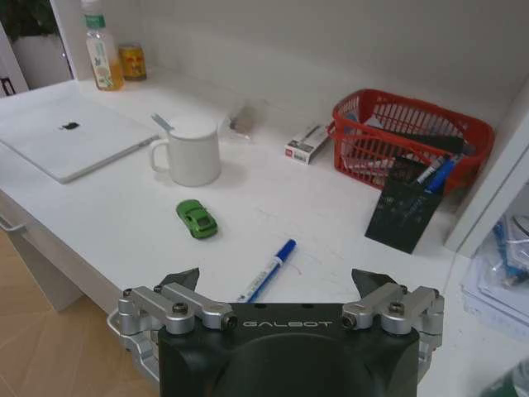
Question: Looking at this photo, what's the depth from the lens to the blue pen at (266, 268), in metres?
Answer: About 0.428 metres

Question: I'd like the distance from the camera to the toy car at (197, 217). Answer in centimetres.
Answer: About 46.8 centimetres

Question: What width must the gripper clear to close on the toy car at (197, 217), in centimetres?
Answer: About 3.8 centimetres

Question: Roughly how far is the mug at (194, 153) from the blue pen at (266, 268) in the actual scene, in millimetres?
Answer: About 221 millimetres

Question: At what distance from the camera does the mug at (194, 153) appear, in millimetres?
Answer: About 520 millimetres

